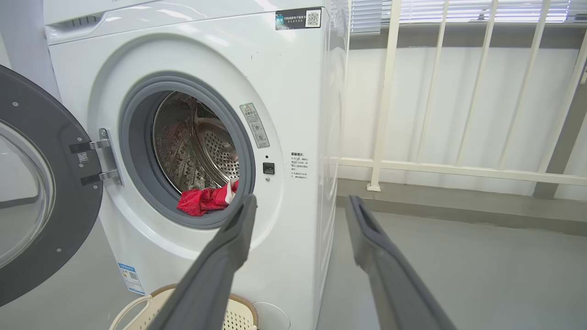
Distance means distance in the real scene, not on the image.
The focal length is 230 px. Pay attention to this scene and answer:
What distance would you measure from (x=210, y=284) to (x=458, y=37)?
1.493 metres

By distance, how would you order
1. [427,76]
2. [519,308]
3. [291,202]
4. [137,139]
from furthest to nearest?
[427,76]
[519,308]
[137,139]
[291,202]

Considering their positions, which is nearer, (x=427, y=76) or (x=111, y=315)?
(x=111, y=315)

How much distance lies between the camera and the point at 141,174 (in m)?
0.539

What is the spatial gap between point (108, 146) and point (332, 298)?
74.0 centimetres

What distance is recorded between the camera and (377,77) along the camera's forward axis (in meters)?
1.236

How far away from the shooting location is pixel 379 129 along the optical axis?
1191 millimetres

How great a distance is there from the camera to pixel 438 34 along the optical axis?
1023mm

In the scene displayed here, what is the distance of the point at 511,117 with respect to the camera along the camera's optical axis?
1070 mm

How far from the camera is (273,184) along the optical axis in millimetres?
435

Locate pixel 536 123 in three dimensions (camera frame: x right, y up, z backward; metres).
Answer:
(1.228, 0.294, -1.065)

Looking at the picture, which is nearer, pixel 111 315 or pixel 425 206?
pixel 111 315

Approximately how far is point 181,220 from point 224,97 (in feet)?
1.053

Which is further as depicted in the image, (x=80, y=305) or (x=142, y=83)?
(x=80, y=305)

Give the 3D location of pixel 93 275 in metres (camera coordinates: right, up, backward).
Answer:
(-0.732, -0.345, -0.804)

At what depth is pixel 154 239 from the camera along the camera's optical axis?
22.49 inches

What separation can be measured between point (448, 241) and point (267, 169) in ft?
3.149

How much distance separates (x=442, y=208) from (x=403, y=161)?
0.339m

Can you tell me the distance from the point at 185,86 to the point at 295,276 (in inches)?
17.02

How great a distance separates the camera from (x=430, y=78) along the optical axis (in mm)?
1149

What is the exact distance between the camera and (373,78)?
48.89 inches

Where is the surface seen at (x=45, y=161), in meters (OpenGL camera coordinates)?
(-0.478, 0.041, -0.416)

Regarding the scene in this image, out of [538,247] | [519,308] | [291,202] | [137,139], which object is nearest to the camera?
[291,202]
